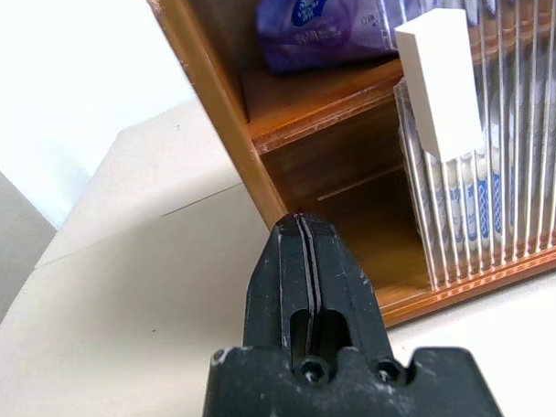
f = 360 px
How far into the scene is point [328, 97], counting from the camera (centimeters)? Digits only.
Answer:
14.9
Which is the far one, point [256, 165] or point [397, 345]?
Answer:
point [397, 345]
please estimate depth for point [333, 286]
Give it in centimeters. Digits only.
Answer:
7.4
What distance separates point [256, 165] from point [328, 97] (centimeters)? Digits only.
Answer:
4.4
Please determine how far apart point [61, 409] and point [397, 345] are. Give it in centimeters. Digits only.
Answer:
26.5
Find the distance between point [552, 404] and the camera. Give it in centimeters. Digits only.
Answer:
16.4
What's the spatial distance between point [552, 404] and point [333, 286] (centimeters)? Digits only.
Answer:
16.3
